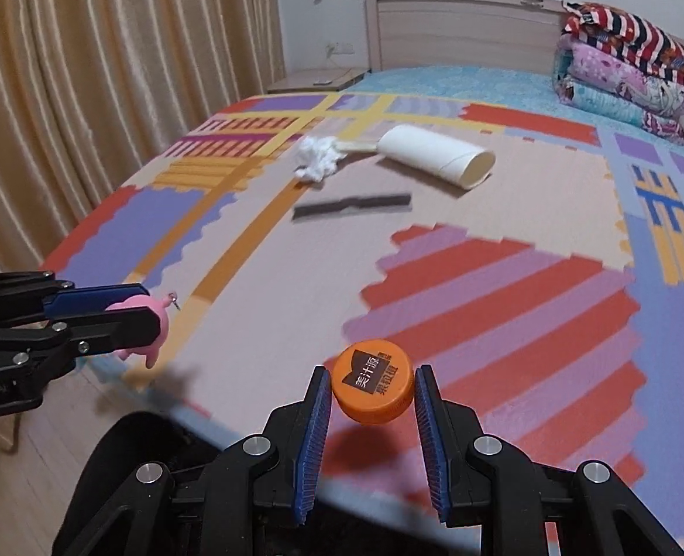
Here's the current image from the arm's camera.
Prompt: Which one is closer up, the surface at (399,504) or the surface at (161,107)?
Response: the surface at (399,504)

Prompt: how far between the surface at (501,107) and the surface at (161,107)
Response: 151.8 cm

Prompt: which is nearer, the surface at (144,127) or the surface at (254,212)
Response: the surface at (254,212)

Prompt: If you stretched a string from the surface at (144,127) straight to the surface at (594,298), how long would it be?
Response: 168.2 cm

Prompt: From the camera, how far is the surface at (594,298)?
Response: 19.3 cm

Prompt: How far is the surface at (254,212) from the surface at (229,256)?
Response: 5.9 cm

